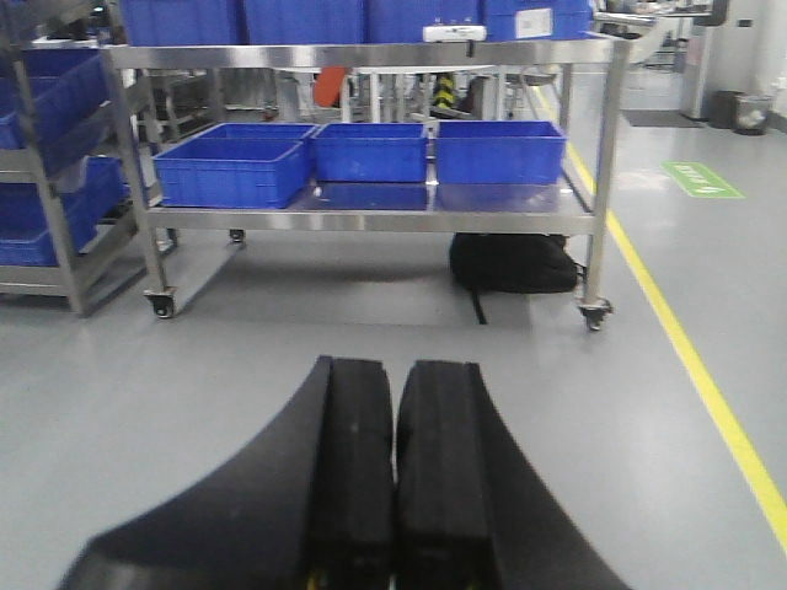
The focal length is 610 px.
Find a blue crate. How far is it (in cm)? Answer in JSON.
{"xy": [480, 153], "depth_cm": 212.7}
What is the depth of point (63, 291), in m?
2.08
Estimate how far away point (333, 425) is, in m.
0.09
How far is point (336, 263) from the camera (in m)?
2.44
